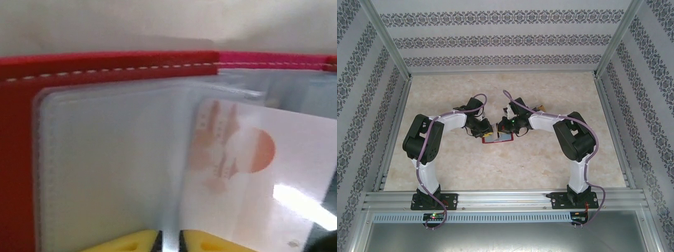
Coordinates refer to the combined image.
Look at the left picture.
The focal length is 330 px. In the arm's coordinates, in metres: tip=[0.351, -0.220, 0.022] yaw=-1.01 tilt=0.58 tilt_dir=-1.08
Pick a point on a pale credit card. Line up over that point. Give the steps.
Pale credit card: pixel (279, 172)
Spot straight below the gripper: (165, 241)
Gap right in the picture ≈ 0.029 m
Gap up in the picture ≈ 0.021 m
Picture right, in the arm's axes = (cos(yaw), sin(yaw)) = (cos(-1.01), sin(-1.01)) = (0.532, -0.847)
Picture up, in the arm's axes = (-sin(yaw), cos(yaw)) = (0.847, 0.532)
Move = gap right * picture right + gap up * picture up = 0.029 * (0.532, -0.847) + 0.021 * (0.847, 0.532) = (0.033, -0.013) m
New position = tip + move = (0.351, -0.220) + (0.033, -0.013) = (0.384, -0.233) m
Distance to move = sqrt(0.033^2 + (-0.013)^2) = 0.035 m
Already lined up (within 0.02 m)? 0.035 >= 0.02, so no
